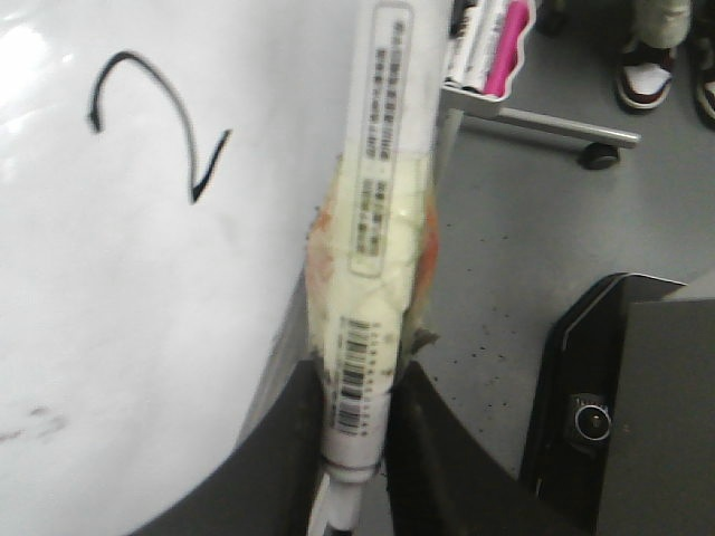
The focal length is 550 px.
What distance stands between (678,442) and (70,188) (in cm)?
69.8

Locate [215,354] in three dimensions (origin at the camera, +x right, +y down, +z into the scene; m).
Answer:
(-0.057, 0.044, 0.222)

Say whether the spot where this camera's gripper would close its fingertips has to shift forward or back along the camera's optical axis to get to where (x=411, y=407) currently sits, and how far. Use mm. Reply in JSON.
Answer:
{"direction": "back", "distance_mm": 24}

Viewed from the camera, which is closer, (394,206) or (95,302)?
(394,206)

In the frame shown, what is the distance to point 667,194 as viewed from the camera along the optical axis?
3.681 feet

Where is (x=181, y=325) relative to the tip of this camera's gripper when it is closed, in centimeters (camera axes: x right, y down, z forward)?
(-6.7, -0.2, 9.6)

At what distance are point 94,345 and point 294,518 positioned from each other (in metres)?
0.15

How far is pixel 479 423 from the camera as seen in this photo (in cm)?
101.0

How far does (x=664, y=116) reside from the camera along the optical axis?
117.0 centimetres

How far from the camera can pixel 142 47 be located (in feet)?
0.65

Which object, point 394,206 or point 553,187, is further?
point 553,187

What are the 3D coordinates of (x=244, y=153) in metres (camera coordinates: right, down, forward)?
(-0.047, -0.038, 0.226)

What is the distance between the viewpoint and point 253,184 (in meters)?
0.23

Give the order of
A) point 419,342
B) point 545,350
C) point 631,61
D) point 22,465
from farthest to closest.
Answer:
point 631,61, point 545,350, point 22,465, point 419,342

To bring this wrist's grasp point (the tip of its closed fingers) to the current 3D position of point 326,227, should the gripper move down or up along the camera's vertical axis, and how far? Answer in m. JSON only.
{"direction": "up", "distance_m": 0.036}

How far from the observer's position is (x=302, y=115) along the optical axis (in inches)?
9.61

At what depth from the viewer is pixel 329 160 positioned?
255 mm

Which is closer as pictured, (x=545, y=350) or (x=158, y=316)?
(x=158, y=316)

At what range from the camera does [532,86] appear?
123.1 cm

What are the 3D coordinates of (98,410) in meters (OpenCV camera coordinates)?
(-0.090, 0.058, 0.194)

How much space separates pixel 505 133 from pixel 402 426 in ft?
3.91

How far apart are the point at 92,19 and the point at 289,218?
0.339 ft

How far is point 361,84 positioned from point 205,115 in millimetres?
147

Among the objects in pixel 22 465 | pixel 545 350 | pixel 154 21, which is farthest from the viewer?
pixel 545 350

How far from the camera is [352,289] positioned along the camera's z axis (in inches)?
3.62

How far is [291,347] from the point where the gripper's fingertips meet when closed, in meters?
0.13

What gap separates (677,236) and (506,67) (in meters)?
0.85
